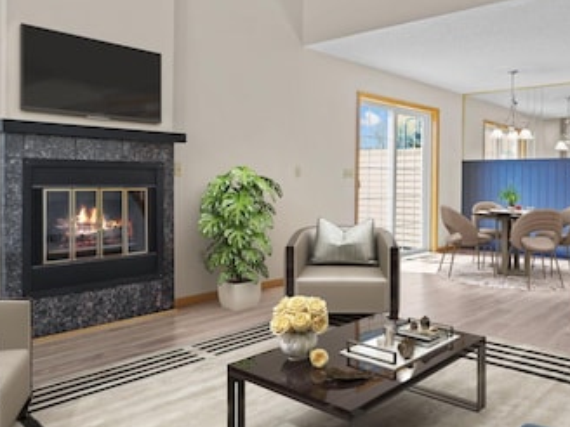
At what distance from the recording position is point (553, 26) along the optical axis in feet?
16.4

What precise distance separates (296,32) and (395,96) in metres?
2.09

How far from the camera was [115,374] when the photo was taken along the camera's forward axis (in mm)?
3457

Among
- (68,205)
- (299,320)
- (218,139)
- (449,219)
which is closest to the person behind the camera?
(299,320)

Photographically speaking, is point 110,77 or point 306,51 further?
point 306,51

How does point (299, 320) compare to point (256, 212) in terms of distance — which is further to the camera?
point (256, 212)

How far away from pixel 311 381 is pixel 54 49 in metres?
3.35

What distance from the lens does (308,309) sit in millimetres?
2413

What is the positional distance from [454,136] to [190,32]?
5222mm

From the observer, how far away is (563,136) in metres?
10.8

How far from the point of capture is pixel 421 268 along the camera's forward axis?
7024 mm

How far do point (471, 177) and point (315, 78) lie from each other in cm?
385

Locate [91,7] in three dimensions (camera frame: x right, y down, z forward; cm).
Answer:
(-153, -167, 440)

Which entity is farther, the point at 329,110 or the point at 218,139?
the point at 329,110

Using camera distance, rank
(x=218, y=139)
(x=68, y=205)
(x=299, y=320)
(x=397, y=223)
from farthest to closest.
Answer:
1. (x=397, y=223)
2. (x=218, y=139)
3. (x=68, y=205)
4. (x=299, y=320)

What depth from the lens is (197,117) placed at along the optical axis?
5.24 metres

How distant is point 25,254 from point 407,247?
5.66m

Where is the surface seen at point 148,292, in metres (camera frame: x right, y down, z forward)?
(-1.16, 0.68, 4.86)

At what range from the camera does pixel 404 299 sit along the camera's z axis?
5287 mm

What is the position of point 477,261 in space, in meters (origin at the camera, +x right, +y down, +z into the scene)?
(2.84, 0.70, 7.51)

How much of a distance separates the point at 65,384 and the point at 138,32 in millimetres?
2900

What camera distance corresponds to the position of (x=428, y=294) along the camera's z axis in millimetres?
5470

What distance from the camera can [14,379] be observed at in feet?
8.33
